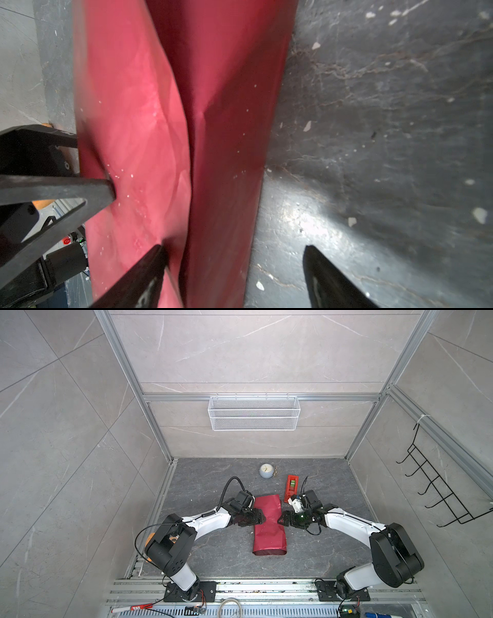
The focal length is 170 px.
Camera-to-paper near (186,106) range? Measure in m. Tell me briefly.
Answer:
The paper near (186,106) sits 0.063 meters from the camera.
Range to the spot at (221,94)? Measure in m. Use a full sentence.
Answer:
The camera sees the spot at (221,94) at a depth of 0.068 meters.
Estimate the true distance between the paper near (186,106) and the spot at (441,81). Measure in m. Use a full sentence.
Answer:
Going straight from the paper near (186,106) to the spot at (441,81) covers 0.116 meters.
